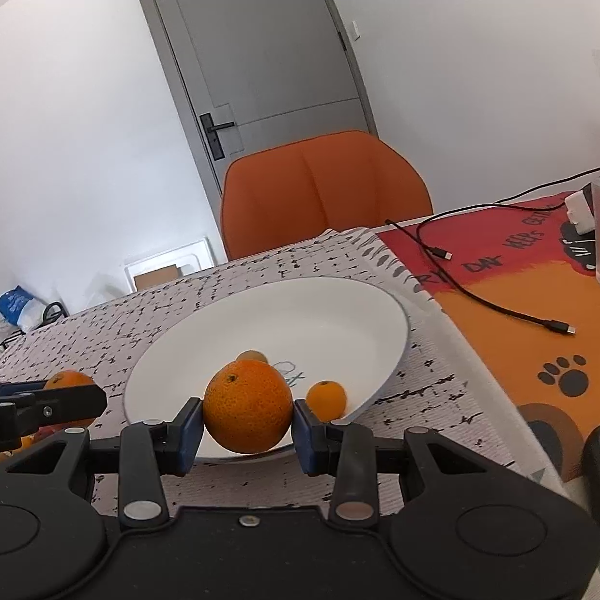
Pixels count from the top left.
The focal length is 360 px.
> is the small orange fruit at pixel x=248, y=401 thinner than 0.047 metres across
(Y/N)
Y
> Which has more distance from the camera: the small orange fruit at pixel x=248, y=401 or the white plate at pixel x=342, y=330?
the white plate
